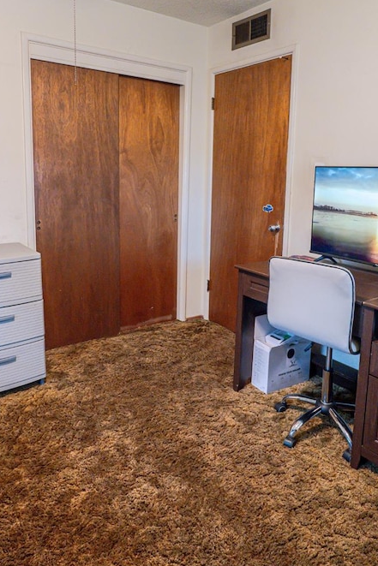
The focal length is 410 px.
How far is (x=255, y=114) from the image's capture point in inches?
114

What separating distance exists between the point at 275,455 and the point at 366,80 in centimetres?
205

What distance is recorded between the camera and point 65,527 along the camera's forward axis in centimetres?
166

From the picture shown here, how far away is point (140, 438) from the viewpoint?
7.04 feet

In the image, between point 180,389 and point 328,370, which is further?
point 180,389

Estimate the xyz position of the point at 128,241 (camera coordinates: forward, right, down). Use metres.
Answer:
(3.30, -0.49, -0.35)

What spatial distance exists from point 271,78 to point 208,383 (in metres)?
2.13

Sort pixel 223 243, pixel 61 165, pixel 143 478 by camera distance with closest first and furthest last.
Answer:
pixel 143 478, pixel 61 165, pixel 223 243

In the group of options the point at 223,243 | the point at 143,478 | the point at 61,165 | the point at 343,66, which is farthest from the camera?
the point at 223,243

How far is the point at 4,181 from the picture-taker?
265cm

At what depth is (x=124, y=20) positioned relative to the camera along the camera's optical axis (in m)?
2.83

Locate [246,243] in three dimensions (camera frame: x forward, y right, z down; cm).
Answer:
(318, 45, -32)

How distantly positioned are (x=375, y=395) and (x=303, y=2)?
93.7 inches

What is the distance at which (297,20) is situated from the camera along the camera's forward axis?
248cm

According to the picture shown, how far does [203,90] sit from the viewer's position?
3.33 meters

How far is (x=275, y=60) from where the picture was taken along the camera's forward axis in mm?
2686

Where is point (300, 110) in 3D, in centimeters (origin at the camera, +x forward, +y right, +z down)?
(259, 74, -115)

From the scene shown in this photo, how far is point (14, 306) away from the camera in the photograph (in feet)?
8.00

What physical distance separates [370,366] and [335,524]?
61 cm

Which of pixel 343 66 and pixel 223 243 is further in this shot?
pixel 223 243

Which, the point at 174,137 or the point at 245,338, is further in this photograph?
the point at 174,137

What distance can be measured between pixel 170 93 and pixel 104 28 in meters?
0.70

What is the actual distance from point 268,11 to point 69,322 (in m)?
2.67
